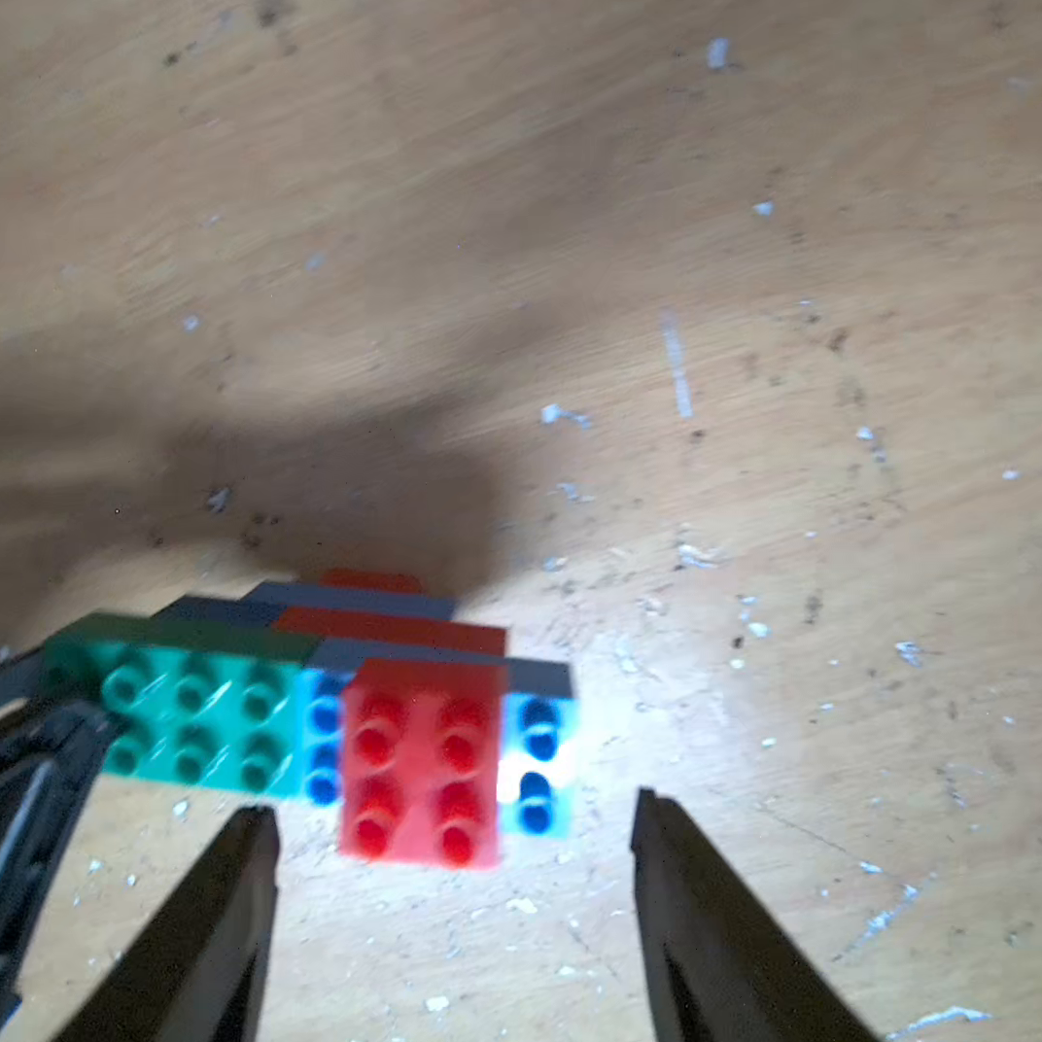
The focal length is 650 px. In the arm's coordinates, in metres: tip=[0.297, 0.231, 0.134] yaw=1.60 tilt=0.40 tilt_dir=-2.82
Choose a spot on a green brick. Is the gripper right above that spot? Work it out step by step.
Green brick: pixel (196, 684)
Where the gripper would land: (460, 732)
Offset right in the image: about -0.061 m
Offset up in the image: about 0.000 m
Image right, in the arm's axes = (cos(yaw), sin(yaw)) = (cos(1.60), sin(1.60)) = (-0.029, 1.000)
Image up, in the arm's axes = (-sin(yaw), cos(yaw)) = (-1.000, -0.029)
Move = offset right * image right + offset up * image up = -0.061 * (-0.029, 1.000) + 0.000 * (-1.000, -0.029) = (0.002, -0.061) m
Goal = tip + move = (0.297, 0.231) + (0.002, -0.061) = (0.299, 0.170) m
Distance to move = sqrt(0.002^2 + (-0.061)^2) = 0.061 m
Lined up (within 0.02 m)? 0.061 >= 0.02, so no
